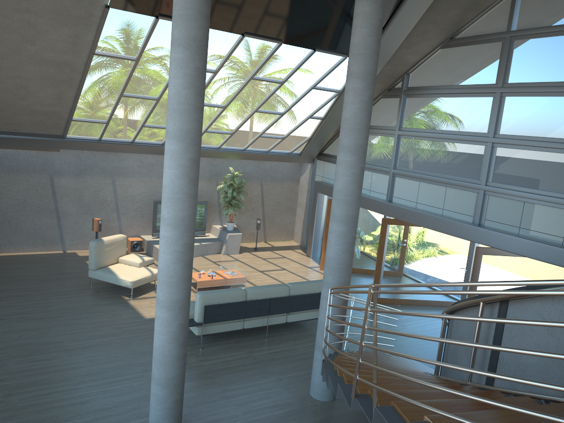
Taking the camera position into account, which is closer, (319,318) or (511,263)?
(319,318)

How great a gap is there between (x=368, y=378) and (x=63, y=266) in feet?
31.4

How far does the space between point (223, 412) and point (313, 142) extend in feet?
28.7

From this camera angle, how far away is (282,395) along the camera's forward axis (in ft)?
22.5

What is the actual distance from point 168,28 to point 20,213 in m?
6.81

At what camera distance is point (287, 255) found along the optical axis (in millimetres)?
14566

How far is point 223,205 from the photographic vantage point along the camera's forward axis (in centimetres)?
1489

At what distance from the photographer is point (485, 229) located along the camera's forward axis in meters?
8.76

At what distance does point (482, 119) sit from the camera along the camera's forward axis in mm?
9141

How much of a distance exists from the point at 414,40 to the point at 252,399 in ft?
24.0

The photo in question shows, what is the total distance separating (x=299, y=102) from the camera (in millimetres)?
11348

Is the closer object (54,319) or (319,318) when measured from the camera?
(319,318)

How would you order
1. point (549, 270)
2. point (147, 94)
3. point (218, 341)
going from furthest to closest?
1. point (147, 94)
2. point (549, 270)
3. point (218, 341)

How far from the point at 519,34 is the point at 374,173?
449 cm

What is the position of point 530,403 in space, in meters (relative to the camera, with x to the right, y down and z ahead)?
(1.56, 1.21, 3.06)

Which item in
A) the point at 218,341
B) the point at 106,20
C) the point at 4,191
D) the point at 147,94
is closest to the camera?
the point at 106,20

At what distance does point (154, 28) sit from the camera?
7941mm

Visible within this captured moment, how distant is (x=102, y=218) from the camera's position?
1309 cm

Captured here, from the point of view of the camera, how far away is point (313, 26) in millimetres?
8604

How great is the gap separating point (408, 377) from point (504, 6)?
8381 mm

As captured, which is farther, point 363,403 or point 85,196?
point 85,196

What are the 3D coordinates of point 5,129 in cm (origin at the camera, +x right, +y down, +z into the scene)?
(-591, -175, 1046)

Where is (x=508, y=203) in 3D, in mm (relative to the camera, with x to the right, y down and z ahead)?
(4030, -142, 8706)
